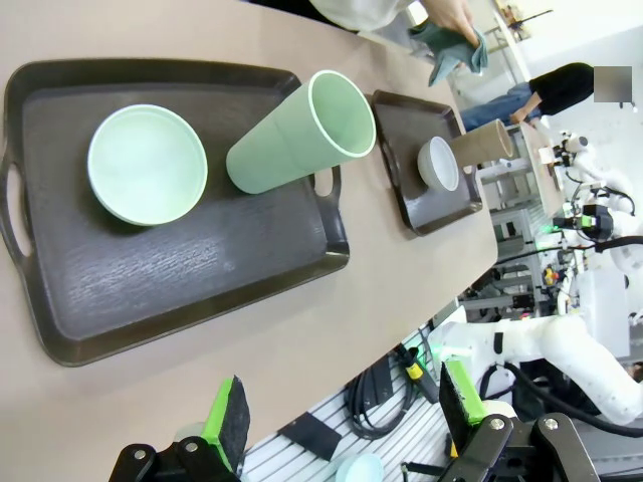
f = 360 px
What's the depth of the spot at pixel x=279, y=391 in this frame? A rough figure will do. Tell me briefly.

The spot at pixel x=279, y=391 has a depth from the camera of 16 in.

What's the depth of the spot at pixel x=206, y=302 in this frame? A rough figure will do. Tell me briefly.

The spot at pixel x=206, y=302 has a depth from the camera of 14 in.

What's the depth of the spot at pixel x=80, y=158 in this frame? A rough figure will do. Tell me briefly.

The spot at pixel x=80, y=158 has a depth from the camera of 11 in.

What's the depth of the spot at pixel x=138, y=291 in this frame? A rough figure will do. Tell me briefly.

The spot at pixel x=138, y=291 has a depth from the camera of 12 in.

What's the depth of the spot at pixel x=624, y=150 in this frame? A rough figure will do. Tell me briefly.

The spot at pixel x=624, y=150 has a depth from the camera of 127 in.

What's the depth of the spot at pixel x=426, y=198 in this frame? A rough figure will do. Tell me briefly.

The spot at pixel x=426, y=198 has a depth from the camera of 29 in.

